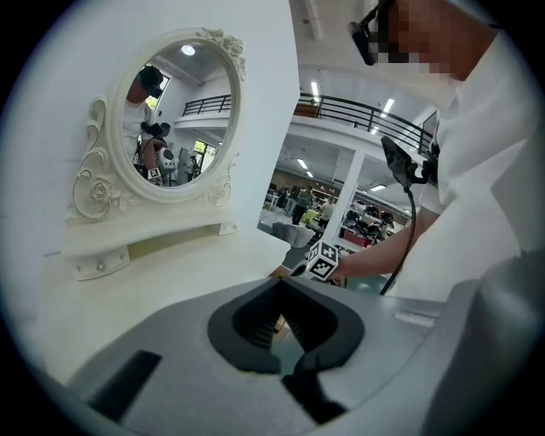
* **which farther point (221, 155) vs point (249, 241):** point (249, 241)
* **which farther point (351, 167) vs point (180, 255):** point (351, 167)
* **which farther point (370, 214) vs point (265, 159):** point (370, 214)
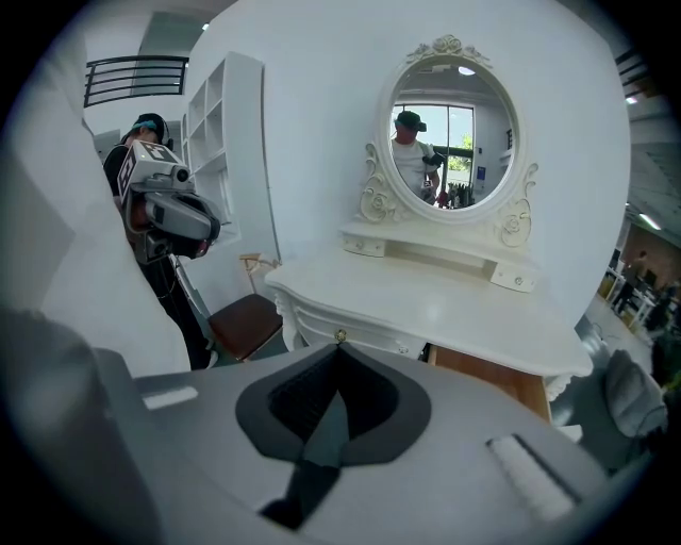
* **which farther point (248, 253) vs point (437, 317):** point (248, 253)
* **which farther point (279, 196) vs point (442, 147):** point (279, 196)
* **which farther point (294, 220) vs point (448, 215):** point (294, 220)
